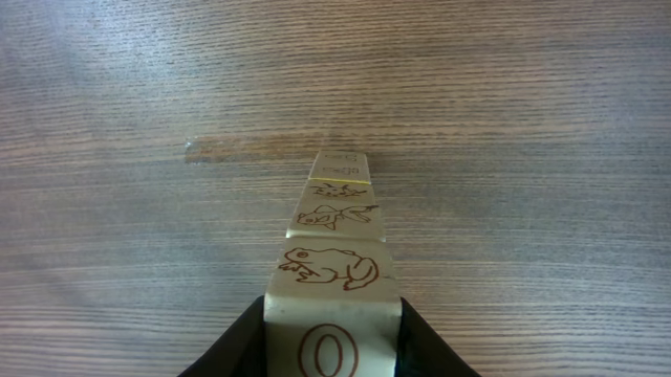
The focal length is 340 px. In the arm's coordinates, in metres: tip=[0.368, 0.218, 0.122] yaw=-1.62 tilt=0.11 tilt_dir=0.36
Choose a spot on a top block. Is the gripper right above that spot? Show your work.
Top block: pixel (339, 165)
Spot straight below the gripper: (331, 312)
Offset right in the picture ≈ -0.001 m
Offset up in the picture ≈ 0.016 m
Picture right, in the arm's axes = (cos(yaw), sin(yaw)) = (cos(-1.62), sin(-1.62)) = (-0.049, -0.999)
Picture up, in the arm's axes = (-sin(yaw), cos(yaw)) = (0.999, -0.049)
Move = offset right · picture right + offset up · picture up = -0.001 · (-0.049, -0.999) + 0.016 · (0.999, -0.049) = (0.016, 0.000) m
New position = tip + move = (0.368, 0.218) + (0.016, 0.000) = (0.384, 0.218) m
Distance to move = √(0.016² + 0.000²) = 0.016 m
Lined up (within 0.02 m)? 0.016 < 0.02, so yes
